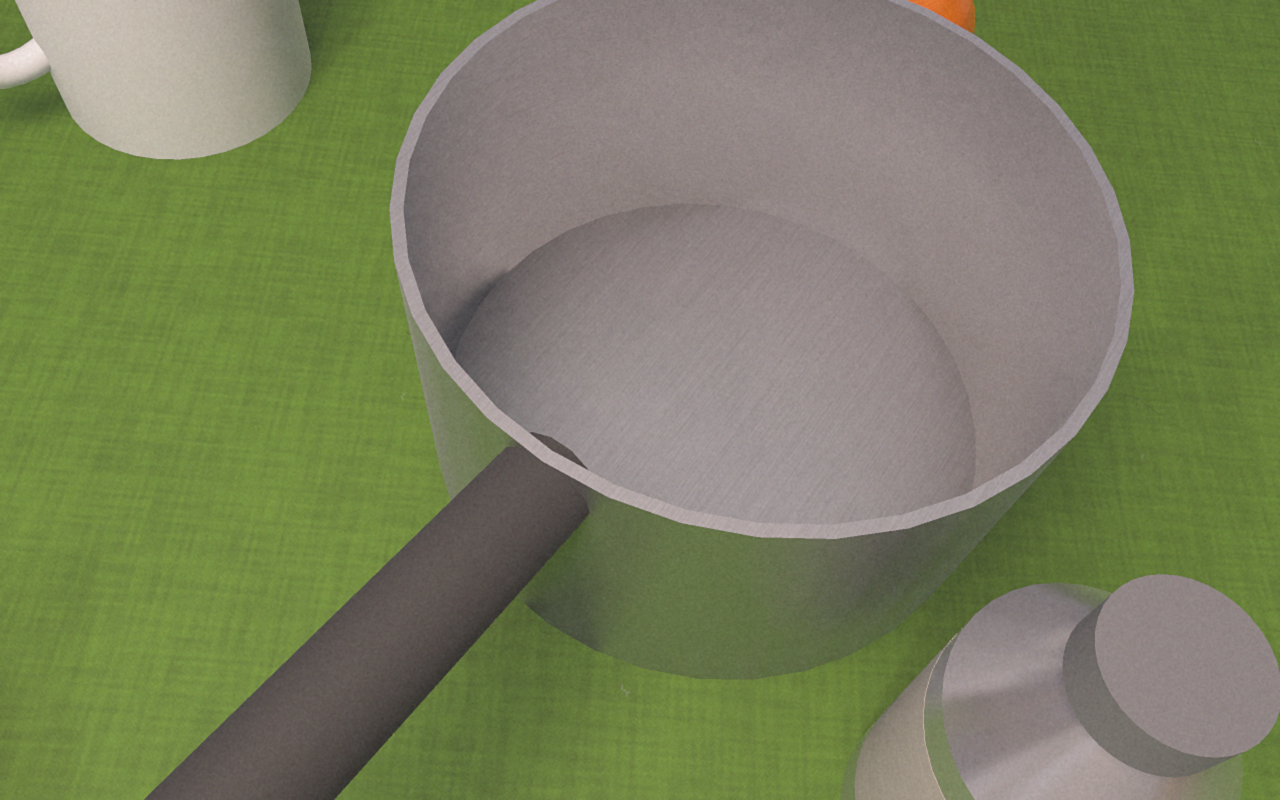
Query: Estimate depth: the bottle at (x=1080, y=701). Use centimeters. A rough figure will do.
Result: 18
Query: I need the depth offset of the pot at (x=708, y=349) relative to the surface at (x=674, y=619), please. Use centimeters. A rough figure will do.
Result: 9
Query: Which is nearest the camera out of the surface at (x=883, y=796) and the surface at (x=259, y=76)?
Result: surface at (x=883, y=796)
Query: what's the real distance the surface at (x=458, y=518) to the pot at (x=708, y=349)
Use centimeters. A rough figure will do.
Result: 15
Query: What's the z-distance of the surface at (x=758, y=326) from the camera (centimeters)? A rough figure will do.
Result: 35
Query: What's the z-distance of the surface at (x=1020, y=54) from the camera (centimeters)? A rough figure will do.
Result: 43
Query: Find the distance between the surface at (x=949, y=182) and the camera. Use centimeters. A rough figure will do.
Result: 32
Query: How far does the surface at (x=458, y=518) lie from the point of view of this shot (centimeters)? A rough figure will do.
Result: 21
